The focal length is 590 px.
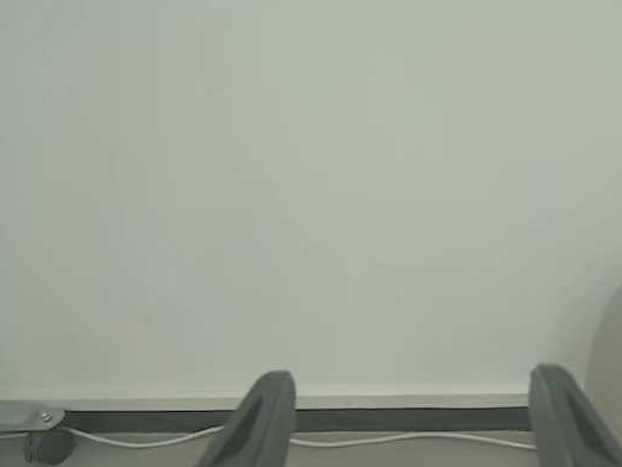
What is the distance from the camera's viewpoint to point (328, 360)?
2.611 ft

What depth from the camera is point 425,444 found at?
77.2 cm

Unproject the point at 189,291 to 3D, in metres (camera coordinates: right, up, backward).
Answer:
(-0.159, -0.077, -0.799)

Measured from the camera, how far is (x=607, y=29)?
0.529 m

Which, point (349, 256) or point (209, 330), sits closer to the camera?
point (349, 256)

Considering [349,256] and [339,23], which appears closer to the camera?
[339,23]

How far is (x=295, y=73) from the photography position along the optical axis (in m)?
0.630

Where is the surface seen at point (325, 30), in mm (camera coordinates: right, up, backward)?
(15, 193, -603)

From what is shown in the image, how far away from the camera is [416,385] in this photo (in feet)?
2.551

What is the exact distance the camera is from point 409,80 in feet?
1.970

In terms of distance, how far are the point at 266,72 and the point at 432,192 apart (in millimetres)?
209

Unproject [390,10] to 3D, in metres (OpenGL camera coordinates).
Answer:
(0.075, 0.206, -0.578)

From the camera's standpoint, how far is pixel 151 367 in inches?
34.93

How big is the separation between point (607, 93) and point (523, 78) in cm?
8.1

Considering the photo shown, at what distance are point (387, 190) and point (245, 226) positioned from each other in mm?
181

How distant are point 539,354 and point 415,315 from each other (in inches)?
6.62

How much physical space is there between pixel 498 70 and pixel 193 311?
49.2 cm

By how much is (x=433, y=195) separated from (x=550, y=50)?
0.604 feet

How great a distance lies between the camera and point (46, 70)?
705mm

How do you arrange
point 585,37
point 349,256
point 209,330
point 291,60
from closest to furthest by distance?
point 585,37 < point 291,60 < point 349,256 < point 209,330

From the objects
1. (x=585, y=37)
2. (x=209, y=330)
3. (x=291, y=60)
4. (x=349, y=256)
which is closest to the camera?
(x=585, y=37)

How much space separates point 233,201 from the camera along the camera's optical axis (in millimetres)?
719
